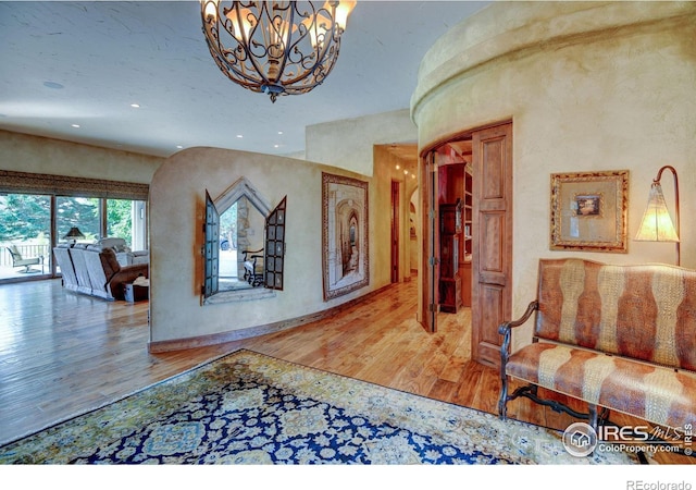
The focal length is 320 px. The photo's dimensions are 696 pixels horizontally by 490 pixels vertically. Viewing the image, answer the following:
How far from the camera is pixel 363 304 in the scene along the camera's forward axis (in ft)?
19.1

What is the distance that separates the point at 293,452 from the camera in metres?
1.92

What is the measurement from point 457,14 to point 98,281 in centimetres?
719

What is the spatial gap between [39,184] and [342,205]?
26.2 feet

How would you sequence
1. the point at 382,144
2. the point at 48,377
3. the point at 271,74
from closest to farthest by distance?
the point at 271,74
the point at 48,377
the point at 382,144

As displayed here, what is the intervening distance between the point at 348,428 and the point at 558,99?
3.06 meters

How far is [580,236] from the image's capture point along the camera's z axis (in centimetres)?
259

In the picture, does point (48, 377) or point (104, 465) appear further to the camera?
point (48, 377)

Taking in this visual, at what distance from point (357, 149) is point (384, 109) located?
94cm

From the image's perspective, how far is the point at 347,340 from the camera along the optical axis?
13.1ft

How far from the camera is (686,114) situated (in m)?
2.24

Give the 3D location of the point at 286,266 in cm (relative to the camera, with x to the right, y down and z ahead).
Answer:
(-87, 30, 448)

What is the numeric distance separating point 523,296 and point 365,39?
3225 millimetres

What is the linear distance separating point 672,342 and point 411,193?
6.52 meters

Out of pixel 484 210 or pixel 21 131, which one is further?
pixel 21 131

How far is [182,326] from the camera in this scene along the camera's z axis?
369 centimetres

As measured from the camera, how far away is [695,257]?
226cm

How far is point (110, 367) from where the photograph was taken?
3.17 metres

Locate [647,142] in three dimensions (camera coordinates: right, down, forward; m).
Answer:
(2.21, -0.76, 2.34)

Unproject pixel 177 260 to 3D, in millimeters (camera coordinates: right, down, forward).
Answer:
(-1953, 181, 3643)

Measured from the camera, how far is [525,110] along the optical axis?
2.81m

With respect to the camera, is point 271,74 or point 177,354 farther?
point 177,354

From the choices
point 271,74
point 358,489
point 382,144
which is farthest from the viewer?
point 382,144
